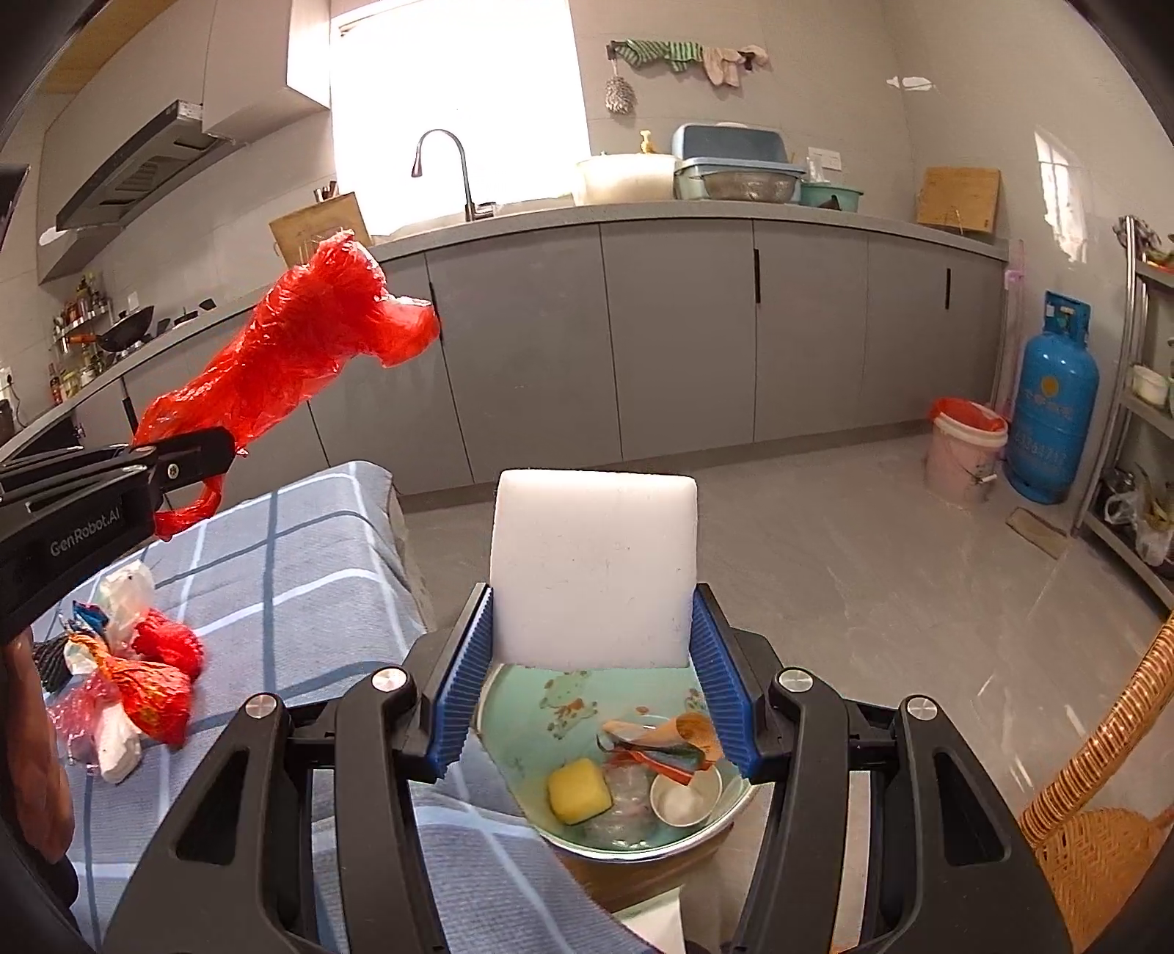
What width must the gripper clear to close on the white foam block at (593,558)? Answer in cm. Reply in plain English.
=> The estimated width of the white foam block at (593,558) is 5.4 cm.
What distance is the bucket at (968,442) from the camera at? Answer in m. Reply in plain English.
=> The depth of the bucket at (968,442) is 0.893 m.
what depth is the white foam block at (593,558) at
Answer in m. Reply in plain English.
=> The white foam block at (593,558) sits 0.116 m from the camera.
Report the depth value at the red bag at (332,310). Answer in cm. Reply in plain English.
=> In camera coordinates, the red bag at (332,310) has a depth of 12.6 cm.
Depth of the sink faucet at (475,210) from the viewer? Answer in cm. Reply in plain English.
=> From the lens, the sink faucet at (475,210) is about 126.9 cm away.
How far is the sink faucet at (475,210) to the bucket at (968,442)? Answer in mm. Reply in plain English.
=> Straight-line distance, the sink faucet at (475,210) to the bucket at (968,442): 1644 mm.
